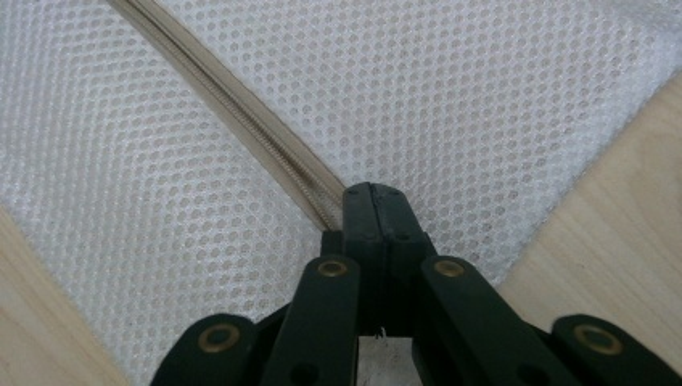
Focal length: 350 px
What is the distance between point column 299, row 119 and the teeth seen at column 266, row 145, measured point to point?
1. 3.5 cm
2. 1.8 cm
2.
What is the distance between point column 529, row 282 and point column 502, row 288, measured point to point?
1.0 cm
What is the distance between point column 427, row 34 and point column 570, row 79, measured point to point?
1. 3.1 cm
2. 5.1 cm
2.
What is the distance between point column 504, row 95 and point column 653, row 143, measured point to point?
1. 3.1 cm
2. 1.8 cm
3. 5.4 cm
3.
